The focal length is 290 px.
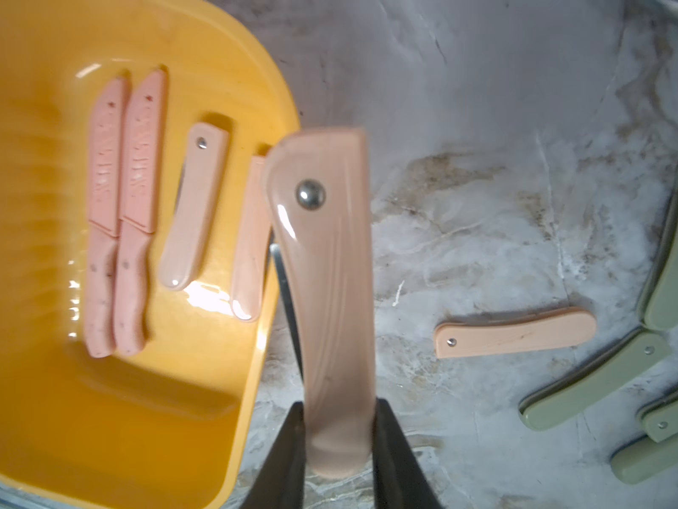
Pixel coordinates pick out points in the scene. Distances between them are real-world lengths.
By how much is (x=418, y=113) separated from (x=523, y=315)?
5.48 inches

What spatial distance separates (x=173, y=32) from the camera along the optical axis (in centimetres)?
14.1

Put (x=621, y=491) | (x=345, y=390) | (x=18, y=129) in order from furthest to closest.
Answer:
1. (x=621, y=491)
2. (x=18, y=129)
3. (x=345, y=390)

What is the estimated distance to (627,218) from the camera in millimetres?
169

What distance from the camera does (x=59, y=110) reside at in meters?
0.159

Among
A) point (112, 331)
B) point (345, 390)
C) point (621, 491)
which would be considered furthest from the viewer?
point (621, 491)

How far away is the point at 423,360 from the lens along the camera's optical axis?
7.95 inches

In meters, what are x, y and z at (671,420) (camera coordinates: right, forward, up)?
(0.227, 0.193, -0.105)

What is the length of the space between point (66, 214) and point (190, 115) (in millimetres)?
101

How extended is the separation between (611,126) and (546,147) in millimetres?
35

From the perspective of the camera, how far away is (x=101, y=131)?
0.541ft

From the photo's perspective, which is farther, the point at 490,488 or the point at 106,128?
the point at 490,488

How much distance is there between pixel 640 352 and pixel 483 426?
0.360 ft

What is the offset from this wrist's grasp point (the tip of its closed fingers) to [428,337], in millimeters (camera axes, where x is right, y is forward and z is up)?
(60, 102, -3)

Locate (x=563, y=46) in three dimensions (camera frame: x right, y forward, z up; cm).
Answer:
(11.8, 14.9, 10.2)

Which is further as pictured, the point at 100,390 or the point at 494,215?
the point at 100,390

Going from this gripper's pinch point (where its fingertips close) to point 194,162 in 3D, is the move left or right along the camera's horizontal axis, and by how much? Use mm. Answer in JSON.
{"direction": "left", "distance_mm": 82}

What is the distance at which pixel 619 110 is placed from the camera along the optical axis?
154mm

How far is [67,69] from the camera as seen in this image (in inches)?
6.03

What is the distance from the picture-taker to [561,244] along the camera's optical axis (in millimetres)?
175

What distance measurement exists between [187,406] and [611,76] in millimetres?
326

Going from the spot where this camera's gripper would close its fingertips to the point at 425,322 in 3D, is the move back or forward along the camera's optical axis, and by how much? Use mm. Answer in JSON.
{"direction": "forward", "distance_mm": 99}

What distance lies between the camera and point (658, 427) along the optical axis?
19.5cm

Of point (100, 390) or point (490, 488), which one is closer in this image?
point (100, 390)

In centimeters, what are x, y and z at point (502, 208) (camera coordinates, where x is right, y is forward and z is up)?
(9.9, 17.2, 2.6)

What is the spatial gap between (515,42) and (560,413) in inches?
8.65

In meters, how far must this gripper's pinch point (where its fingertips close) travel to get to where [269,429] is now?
0.160
